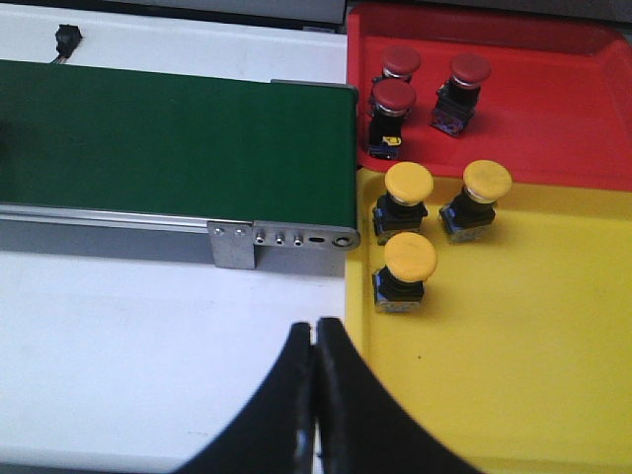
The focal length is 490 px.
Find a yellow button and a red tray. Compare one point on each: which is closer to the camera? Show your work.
Yellow button: pixel (409, 252), depth ≈ 34.0 cm
Red tray: pixel (551, 118), depth ≈ 53.0 cm
Compare the depths: 34.0 < 53.0
Closer to the camera: yellow button
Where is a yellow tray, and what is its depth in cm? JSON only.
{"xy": [510, 364], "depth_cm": 37.7}
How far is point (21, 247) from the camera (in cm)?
41.2
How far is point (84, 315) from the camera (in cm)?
38.2
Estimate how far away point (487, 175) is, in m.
0.383
